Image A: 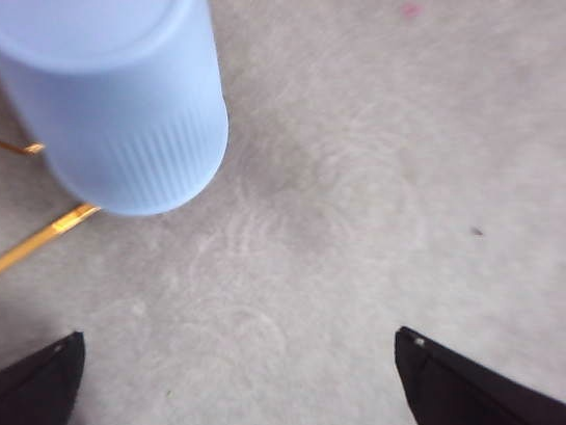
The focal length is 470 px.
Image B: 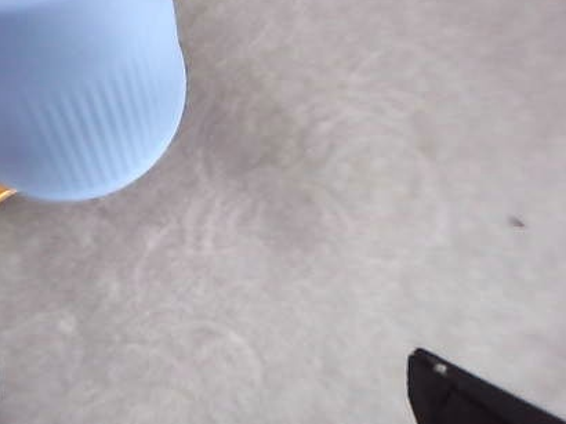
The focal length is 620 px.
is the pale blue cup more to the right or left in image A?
left
